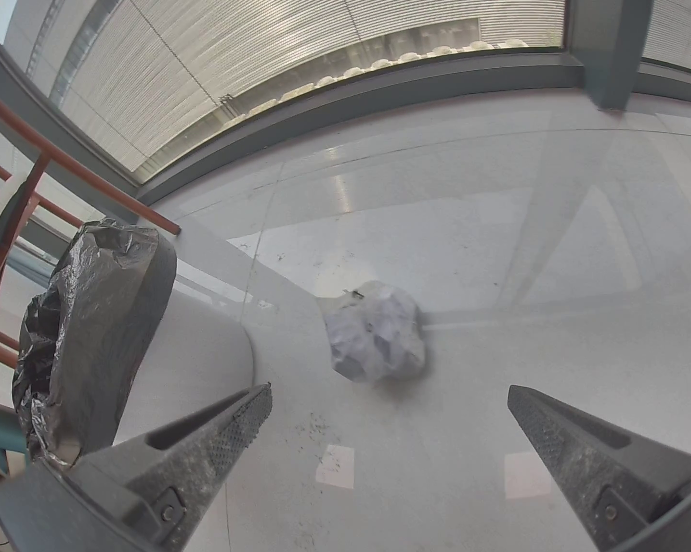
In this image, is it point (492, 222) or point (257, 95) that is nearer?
point (492, 222)

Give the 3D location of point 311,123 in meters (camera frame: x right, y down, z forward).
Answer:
(-0.084, -0.331, 0.498)

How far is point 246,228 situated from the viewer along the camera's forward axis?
462 mm

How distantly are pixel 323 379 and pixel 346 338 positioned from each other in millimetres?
100

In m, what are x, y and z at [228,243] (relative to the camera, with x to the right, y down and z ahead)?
(-0.228, -0.062, 0.471)

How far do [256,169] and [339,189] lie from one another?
0.269 metres

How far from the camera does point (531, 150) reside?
27.7cm

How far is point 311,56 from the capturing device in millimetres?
426

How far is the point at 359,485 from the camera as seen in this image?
21.6 centimetres

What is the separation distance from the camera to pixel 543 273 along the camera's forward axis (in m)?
0.218

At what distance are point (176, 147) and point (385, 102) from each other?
2.152 ft

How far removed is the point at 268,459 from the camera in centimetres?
26.8

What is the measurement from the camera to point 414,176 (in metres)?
0.344

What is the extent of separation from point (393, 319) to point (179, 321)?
0.683 feet

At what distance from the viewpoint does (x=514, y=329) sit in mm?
213

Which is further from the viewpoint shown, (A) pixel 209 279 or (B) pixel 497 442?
(A) pixel 209 279

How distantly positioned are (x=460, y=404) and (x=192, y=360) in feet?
0.878

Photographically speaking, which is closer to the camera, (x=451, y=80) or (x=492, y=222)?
(x=492, y=222)

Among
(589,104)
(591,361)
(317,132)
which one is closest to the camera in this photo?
(591,361)

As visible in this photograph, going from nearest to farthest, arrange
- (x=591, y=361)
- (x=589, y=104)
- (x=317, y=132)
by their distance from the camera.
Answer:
1. (x=591, y=361)
2. (x=589, y=104)
3. (x=317, y=132)

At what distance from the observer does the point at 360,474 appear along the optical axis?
22.1 cm

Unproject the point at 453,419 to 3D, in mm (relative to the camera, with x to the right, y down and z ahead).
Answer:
(100, 140, 207)

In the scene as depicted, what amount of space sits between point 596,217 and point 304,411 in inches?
16.82
